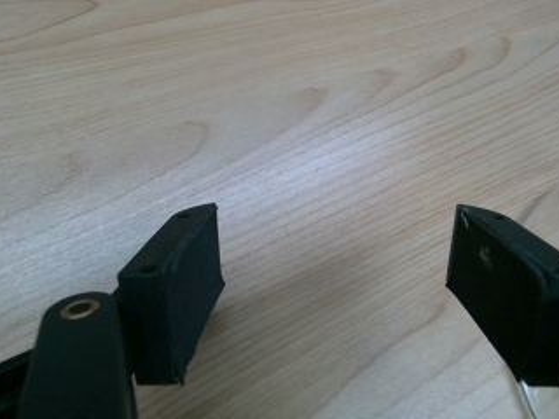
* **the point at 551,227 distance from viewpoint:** 15 cm
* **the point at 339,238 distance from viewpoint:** 13 cm
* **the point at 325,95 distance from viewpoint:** 15 cm
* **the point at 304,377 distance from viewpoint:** 11 cm
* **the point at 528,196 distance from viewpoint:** 16 cm
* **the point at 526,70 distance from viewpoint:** 19 cm
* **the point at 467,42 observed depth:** 19 cm
